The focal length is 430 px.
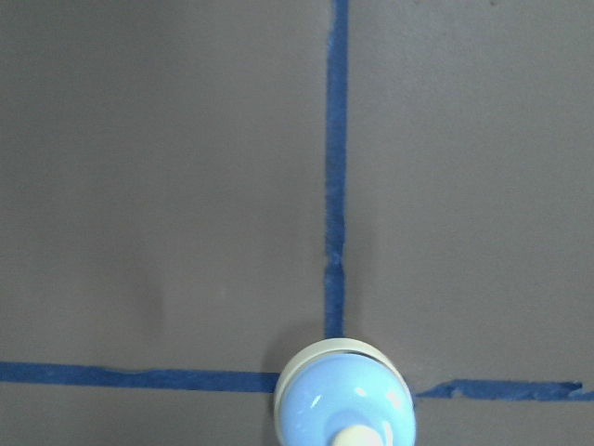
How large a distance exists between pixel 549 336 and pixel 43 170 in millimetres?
263

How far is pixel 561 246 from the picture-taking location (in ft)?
0.709

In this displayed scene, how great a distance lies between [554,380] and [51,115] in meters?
0.281

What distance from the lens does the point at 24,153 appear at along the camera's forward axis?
0.205 metres

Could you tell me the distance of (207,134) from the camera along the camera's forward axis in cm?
20.7

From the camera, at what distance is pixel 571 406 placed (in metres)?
0.219

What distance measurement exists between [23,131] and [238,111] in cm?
10.2

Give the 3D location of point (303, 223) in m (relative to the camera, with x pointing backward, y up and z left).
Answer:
(-0.210, 0.001, -0.003)

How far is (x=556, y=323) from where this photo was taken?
0.713 ft

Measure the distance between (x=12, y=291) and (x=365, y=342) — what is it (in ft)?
0.568

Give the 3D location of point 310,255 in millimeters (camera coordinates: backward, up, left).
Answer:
(-211, -15, -7)

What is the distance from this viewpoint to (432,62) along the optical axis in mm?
211

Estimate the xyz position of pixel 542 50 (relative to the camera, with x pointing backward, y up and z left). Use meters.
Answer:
(-0.213, 0.087, -0.122)

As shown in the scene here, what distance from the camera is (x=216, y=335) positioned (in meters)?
0.211

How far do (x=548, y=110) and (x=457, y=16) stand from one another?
65 mm

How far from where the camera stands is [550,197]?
215 mm

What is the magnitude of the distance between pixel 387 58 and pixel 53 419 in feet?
0.794

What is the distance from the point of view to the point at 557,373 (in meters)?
0.218
